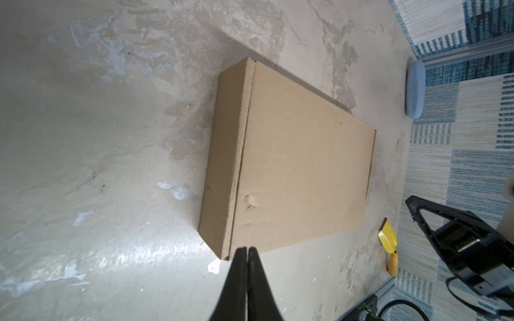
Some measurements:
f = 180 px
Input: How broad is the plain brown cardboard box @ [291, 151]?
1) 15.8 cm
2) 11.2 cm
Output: 1
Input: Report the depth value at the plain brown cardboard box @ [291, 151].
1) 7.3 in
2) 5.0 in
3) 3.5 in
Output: 1
